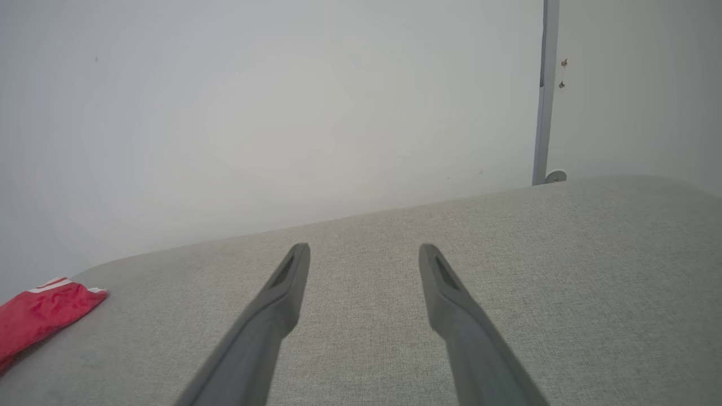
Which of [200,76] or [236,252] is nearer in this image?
[236,252]

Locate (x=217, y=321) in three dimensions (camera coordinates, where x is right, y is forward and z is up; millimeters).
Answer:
(-153, 295, -128)

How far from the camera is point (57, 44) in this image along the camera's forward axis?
19.30 inches

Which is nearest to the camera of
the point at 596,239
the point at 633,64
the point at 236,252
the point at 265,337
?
the point at 265,337

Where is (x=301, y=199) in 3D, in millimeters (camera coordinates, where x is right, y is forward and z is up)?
(-129, 610, 5)

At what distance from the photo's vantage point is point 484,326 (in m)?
0.068

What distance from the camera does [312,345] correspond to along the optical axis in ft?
0.793

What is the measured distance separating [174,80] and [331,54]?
30.0 centimetres

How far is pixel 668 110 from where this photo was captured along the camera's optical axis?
1.746 feet

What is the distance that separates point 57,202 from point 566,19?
1.167m

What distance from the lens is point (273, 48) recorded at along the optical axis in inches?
18.86

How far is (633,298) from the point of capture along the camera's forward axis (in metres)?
0.213

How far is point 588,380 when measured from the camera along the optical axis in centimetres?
17.4

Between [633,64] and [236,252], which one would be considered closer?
[236,252]

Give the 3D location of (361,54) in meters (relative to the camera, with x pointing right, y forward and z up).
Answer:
(0.002, 0.475, 0.251)

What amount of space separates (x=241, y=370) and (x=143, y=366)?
12.13 inches

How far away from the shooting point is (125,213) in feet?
2.141

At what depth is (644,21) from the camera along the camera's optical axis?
1.536ft

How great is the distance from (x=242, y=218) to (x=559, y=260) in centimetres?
59.6

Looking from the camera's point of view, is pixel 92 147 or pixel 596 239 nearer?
pixel 596 239

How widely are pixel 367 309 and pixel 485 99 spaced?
42.9 cm

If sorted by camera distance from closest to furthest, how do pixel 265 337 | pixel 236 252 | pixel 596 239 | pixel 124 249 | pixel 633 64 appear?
pixel 265 337, pixel 596 239, pixel 236 252, pixel 633 64, pixel 124 249

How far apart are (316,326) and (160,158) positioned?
0.545 meters
